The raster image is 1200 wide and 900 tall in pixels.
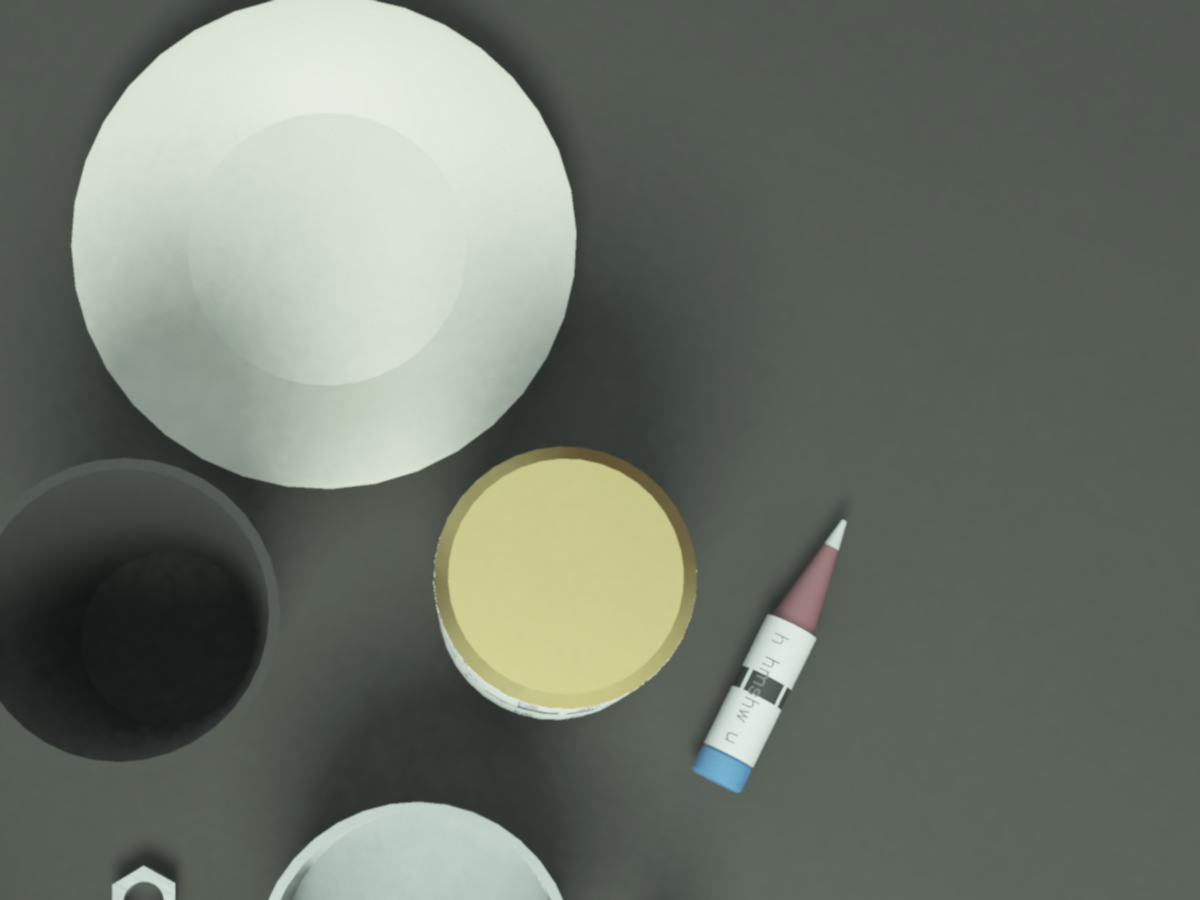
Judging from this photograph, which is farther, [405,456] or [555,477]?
[405,456]

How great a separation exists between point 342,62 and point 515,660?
0.228 m

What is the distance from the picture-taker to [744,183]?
2.825ft

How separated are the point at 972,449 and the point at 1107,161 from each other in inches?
4.23

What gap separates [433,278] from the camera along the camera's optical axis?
0.848m

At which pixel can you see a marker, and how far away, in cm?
(767, 675), 82.3 cm

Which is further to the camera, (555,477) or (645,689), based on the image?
(645,689)

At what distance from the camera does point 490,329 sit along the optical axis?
0.840 metres

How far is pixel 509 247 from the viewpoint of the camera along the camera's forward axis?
844 mm

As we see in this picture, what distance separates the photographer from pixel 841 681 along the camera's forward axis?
84.1 centimetres

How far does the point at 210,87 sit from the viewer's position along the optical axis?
84.4 centimetres

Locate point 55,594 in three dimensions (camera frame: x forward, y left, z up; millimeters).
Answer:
(792, 165, -44)

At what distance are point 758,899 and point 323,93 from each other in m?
0.295

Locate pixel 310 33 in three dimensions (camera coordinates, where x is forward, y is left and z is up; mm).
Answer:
(845, 94, 135)

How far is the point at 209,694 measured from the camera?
0.827 metres

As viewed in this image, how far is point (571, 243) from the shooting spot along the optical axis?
32.97 inches

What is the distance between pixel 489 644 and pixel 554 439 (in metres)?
0.134
